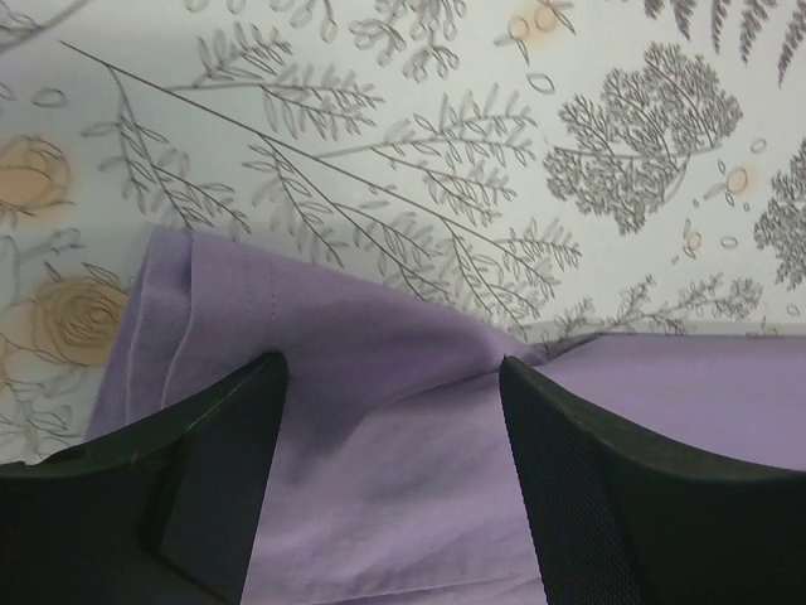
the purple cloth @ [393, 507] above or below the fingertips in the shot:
Below.
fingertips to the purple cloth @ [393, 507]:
6.2 centimetres.
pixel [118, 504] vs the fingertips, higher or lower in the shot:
Lower.
